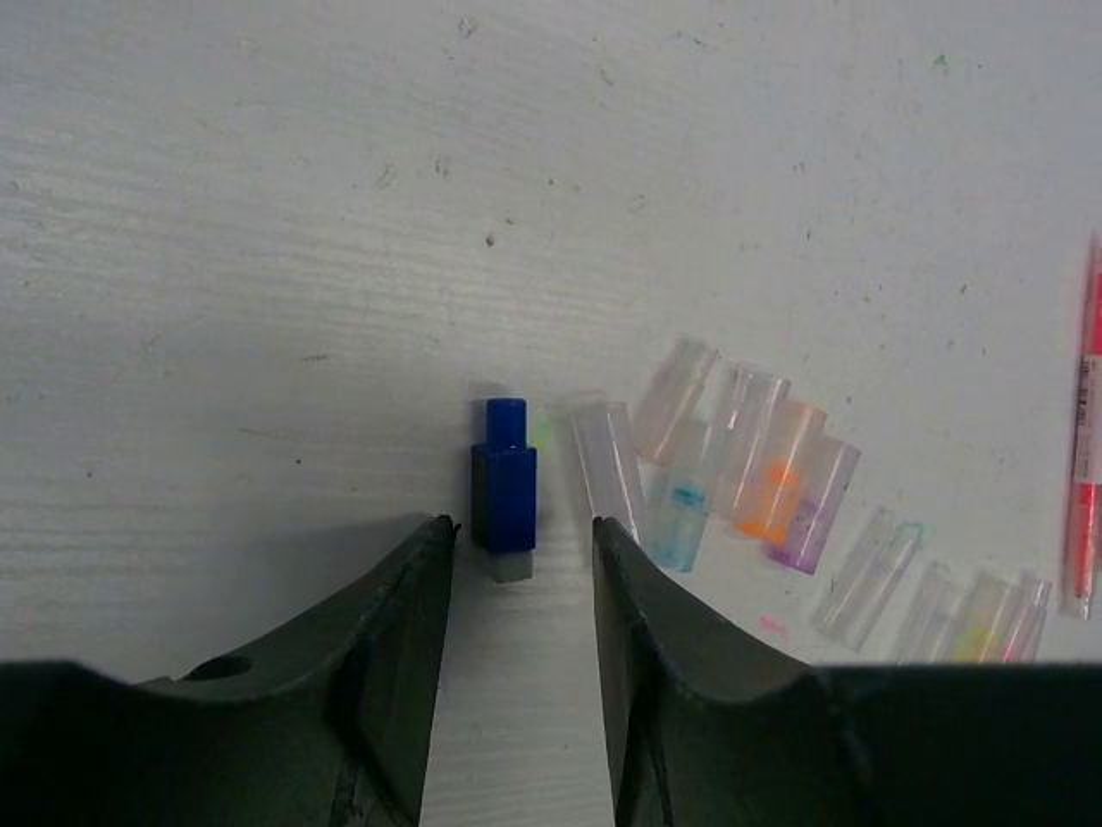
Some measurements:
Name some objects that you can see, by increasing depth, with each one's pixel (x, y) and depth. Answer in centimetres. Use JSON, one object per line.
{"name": "blue plastic block", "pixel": [503, 466], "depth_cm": 14.4}
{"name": "clear plastic tube", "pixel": [608, 466], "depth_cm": 16.7}
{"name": "clear plastic tube", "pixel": [675, 390], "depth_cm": 17.4}
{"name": "clear plastic tube", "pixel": [679, 519], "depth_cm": 17.7}
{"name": "clear plastic tube", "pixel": [751, 398], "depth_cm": 18.4}
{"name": "clear plastic tube", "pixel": [770, 507], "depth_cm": 19.0}
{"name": "clear plastic tube", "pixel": [834, 462], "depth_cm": 20.0}
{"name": "clear plastic tube", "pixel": [875, 565], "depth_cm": 21.2}
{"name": "clear plastic tube", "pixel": [928, 631], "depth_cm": 22.6}
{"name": "clear plastic tube", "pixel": [992, 610], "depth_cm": 23.9}
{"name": "clear plastic tube", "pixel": [1021, 640], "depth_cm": 24.9}

